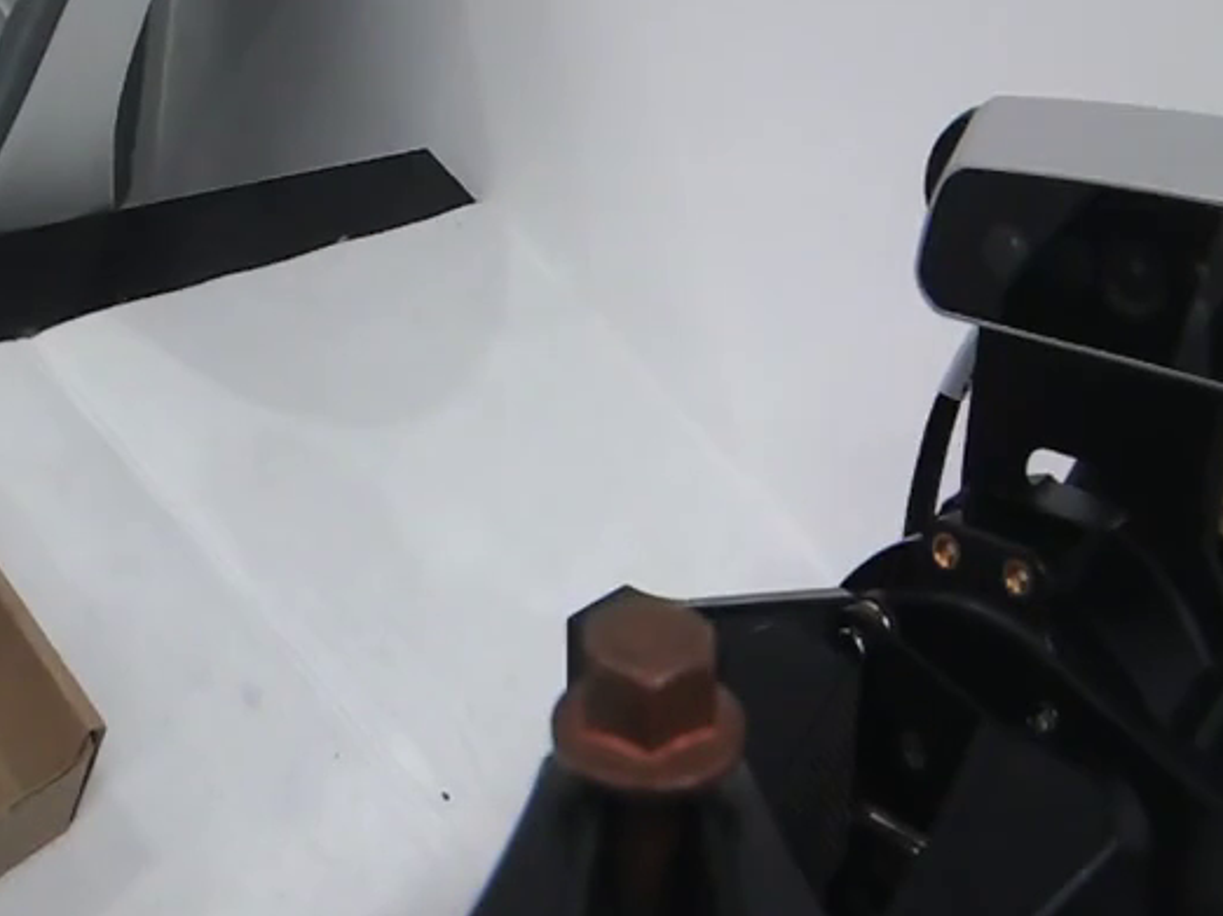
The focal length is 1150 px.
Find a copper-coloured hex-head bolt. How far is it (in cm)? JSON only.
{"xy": [645, 725], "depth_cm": 10.0}
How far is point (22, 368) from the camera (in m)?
0.489
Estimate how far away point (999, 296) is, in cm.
15.6
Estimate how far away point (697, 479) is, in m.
0.648
